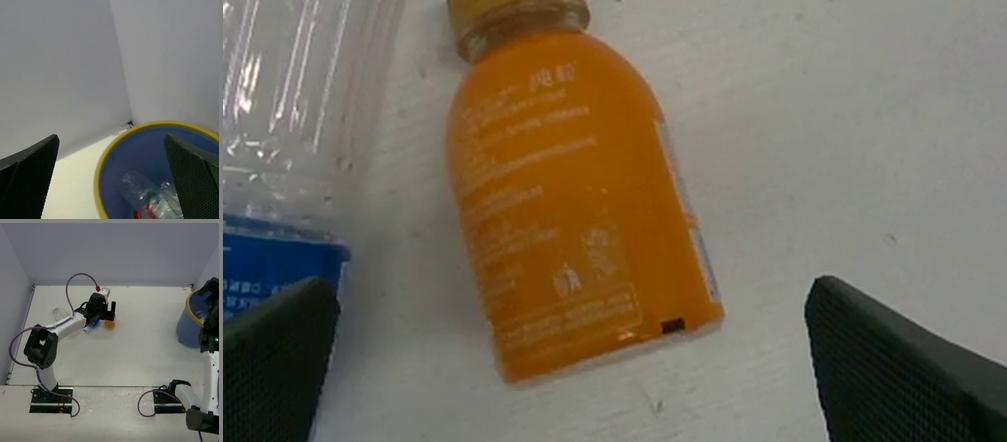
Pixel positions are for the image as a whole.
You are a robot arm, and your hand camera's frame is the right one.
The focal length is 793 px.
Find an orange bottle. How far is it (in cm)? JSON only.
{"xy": [572, 197], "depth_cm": 19.2}
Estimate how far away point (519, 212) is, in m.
0.195
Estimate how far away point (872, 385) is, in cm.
11.6
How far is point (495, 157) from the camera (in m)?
0.199
